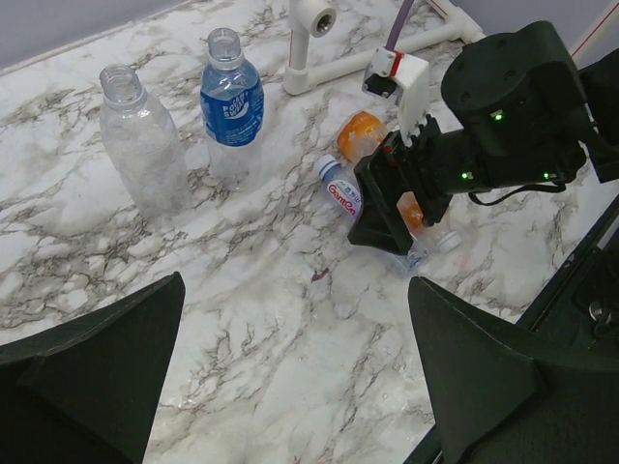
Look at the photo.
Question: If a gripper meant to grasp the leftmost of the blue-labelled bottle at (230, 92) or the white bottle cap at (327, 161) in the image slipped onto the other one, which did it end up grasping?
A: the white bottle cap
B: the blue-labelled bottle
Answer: A

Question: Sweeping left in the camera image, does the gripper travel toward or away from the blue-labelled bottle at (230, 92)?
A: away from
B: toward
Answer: B

